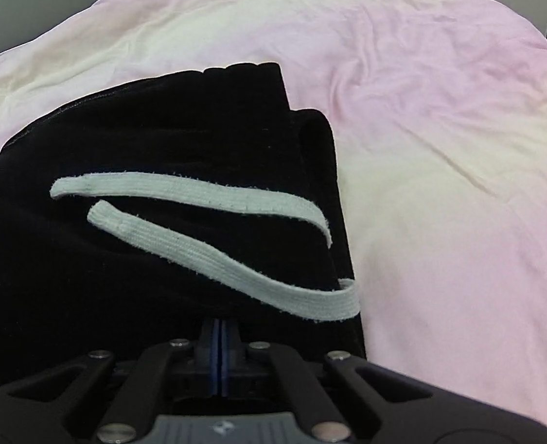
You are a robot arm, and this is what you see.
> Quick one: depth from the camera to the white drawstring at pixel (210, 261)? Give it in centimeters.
13.7
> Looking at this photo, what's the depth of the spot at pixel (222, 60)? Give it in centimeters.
38.4
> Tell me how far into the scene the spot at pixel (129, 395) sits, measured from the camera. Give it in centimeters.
6.3
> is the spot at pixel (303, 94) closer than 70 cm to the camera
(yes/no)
Yes
